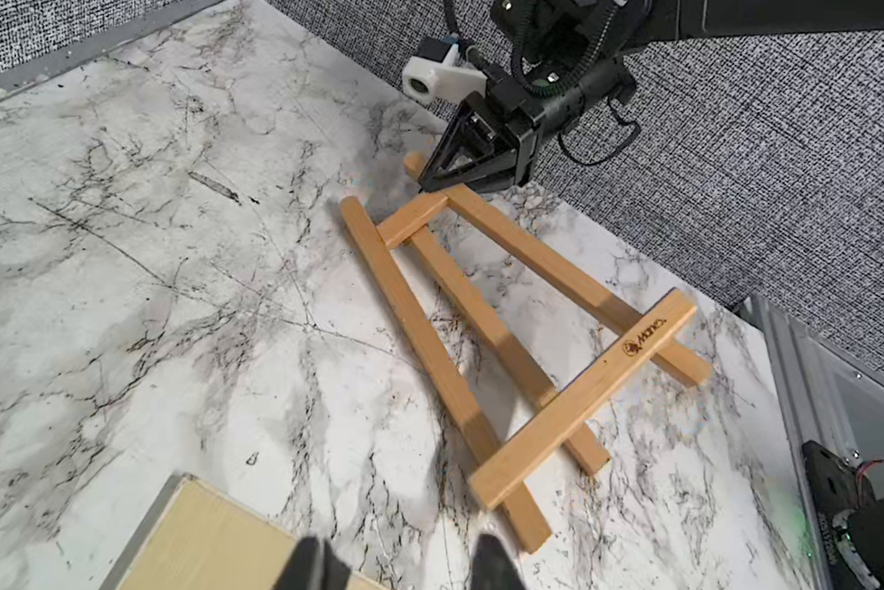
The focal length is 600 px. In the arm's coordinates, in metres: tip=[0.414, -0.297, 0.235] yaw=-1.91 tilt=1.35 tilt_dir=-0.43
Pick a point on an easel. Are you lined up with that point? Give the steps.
Easel: at (508, 460)
Where the gripper would land, going straight down: below the image
Gap right in the image ≈ 0.157 m
Gap up in the image ≈ 0.142 m
Image right, in the arm's axes = (cos(yaw), sin(yaw)) = (cos(-1.91), sin(-1.91)) = (-0.333, -0.943)
Image up, in the arm's axes = (-sin(yaw), cos(yaw)) = (0.943, -0.333)
Move = gap right × image right + gap up × image up = 0.157 × (-0.333, -0.943) + 0.142 × (0.943, -0.333) = (0.082, -0.195) m
New position = tip + move = (0.414, -0.297) + (0.082, -0.195) = (0.496, -0.492) m
Length of the move = √(0.082² + (-0.195)²) = 0.212 m
Lined up (within 0.02 m)? 0.212 ≥ 0.02, so no
